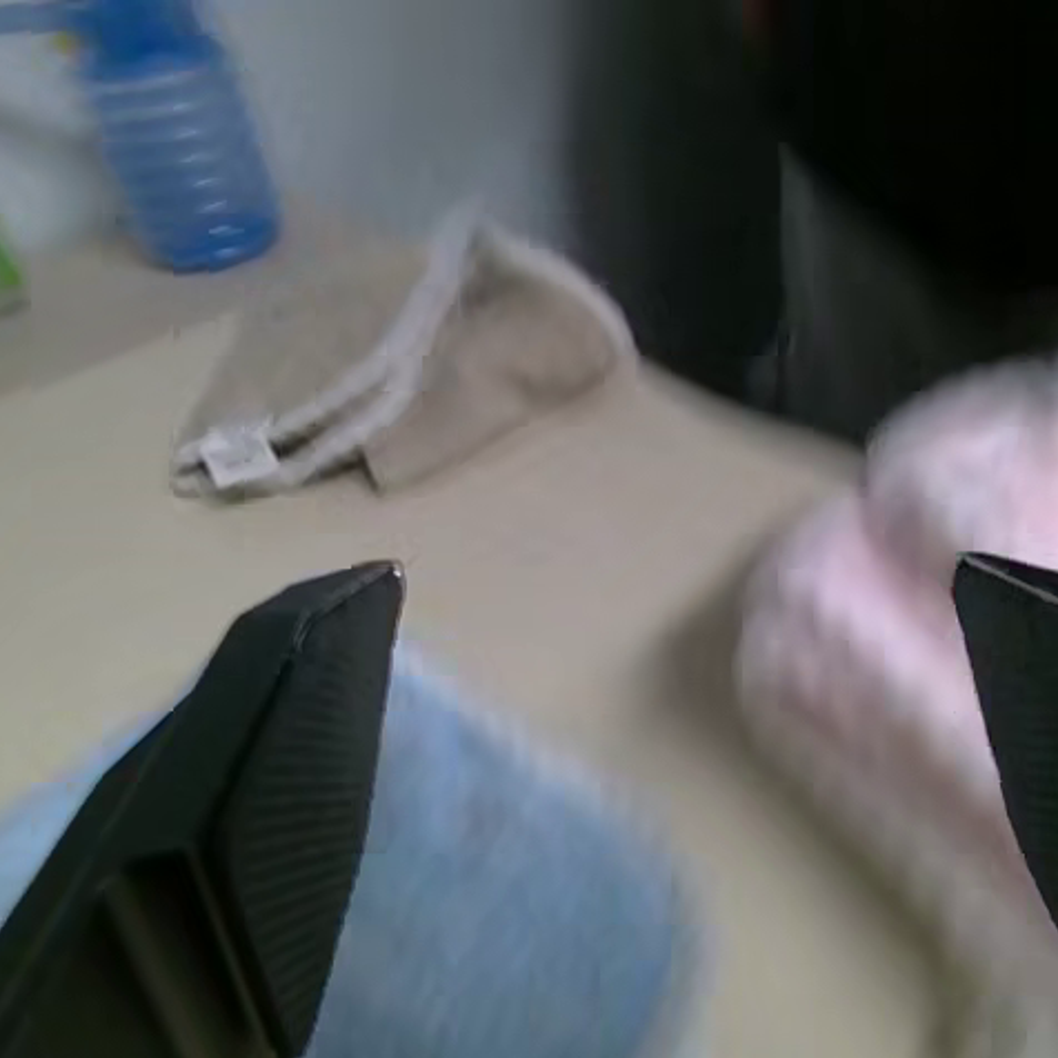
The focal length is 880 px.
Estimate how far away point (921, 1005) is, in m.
0.179
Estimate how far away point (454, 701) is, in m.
0.251
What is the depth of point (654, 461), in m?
0.340
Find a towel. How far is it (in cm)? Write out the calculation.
Position in the image: (385, 361)
Edges: (173, 469), (575, 268)
Apparent span = sqrt((575 - 173)**2 + (469 - 268)**2) = 449 px
Actual span ~ 18.6 cm
Distance = focal length * actual span / apparent span = 880 * 18.6 / 449 = 36.5 cm
